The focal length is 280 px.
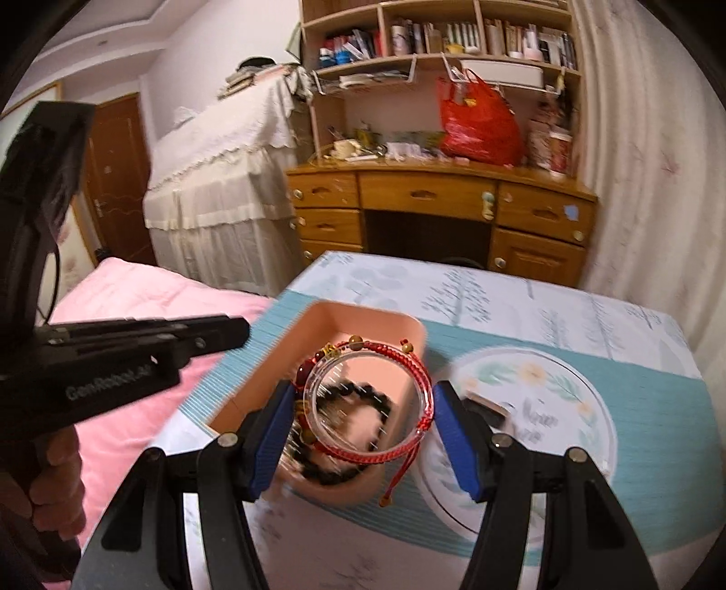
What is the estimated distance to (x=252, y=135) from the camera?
100.4 cm

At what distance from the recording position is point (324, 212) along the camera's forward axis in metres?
1.077

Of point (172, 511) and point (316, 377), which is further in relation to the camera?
point (316, 377)

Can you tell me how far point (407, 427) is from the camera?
0.217m

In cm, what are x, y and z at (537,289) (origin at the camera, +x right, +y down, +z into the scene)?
(25.0, -3.3, 34.4)

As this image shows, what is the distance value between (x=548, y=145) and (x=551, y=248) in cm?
42.3

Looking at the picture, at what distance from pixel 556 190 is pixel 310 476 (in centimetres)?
91.9

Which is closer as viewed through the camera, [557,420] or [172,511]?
[172,511]

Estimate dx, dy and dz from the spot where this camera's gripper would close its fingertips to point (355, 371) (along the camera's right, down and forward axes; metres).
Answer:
(-0.010, 0.022, 0.140)

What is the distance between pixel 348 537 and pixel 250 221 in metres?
1.253

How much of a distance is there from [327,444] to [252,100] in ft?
4.882

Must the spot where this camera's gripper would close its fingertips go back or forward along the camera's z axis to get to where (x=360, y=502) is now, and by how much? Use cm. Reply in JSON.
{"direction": "forward", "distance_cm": 4.0}

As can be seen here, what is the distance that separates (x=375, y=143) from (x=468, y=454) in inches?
60.15

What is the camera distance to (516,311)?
31.4 cm

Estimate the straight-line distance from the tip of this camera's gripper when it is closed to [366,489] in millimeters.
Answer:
88

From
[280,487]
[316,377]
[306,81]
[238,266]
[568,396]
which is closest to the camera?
[316,377]

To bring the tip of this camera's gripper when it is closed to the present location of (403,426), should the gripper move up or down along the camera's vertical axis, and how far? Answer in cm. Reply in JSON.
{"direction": "down", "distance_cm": 5.9}

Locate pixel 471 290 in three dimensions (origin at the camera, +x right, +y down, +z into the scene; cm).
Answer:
(14.5, -3.0, 35.8)

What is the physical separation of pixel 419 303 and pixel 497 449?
0.287m

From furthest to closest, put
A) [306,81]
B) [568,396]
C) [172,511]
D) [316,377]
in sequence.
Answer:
[306,81] > [568,396] > [316,377] > [172,511]

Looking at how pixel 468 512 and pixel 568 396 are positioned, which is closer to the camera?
pixel 468 512

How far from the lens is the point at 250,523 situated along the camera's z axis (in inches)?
6.07

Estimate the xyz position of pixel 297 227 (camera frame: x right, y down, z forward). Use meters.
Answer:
(-0.302, -0.384, 1.187)

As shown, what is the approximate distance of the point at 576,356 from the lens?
0.796 ft

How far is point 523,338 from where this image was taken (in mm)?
277

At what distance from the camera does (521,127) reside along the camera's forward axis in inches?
34.88

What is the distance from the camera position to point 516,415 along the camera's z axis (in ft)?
0.682
